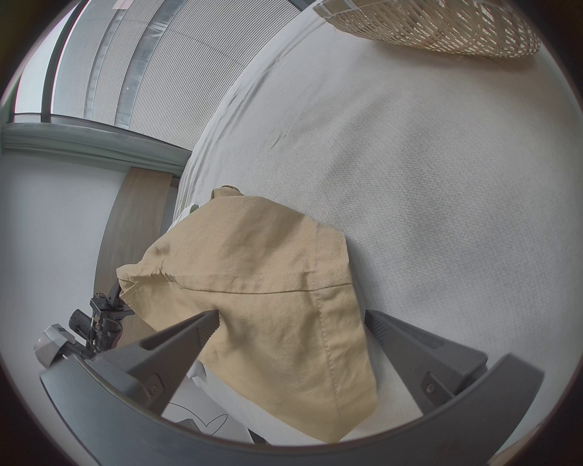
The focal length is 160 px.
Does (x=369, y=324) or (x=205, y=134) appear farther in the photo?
(x=205, y=134)

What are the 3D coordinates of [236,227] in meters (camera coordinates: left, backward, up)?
(0.043, -0.118, 0.005)

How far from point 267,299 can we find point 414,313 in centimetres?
8.9

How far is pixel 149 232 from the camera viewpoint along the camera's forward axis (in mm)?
834

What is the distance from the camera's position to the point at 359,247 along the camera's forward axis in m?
0.106

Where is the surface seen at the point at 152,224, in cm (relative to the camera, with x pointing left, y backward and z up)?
(95.2, -86.6, 6.3)

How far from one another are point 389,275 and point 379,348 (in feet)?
0.164

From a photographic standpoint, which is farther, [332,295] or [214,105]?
[214,105]

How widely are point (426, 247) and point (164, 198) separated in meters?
1.434

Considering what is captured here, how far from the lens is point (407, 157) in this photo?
8.4 centimetres

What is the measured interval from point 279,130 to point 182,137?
4.259 feet

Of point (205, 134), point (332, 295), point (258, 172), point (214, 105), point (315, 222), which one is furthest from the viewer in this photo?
point (214, 105)

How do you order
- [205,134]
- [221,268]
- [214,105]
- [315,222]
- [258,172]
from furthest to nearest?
[214,105], [205,134], [258,172], [315,222], [221,268]

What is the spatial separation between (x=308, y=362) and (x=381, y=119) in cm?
17.3

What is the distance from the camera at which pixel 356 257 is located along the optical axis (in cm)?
10.6

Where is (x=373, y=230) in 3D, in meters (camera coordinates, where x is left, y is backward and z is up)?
(-0.056, -0.100, 0.002)

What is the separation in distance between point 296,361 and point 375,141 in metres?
0.156

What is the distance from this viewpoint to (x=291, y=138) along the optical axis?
6.97 inches

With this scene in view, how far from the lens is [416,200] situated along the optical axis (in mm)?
80

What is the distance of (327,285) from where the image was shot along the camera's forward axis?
8.1 centimetres

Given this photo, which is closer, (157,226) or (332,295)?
(332,295)

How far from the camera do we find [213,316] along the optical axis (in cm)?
8.4

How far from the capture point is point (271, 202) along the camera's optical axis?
13.5 cm
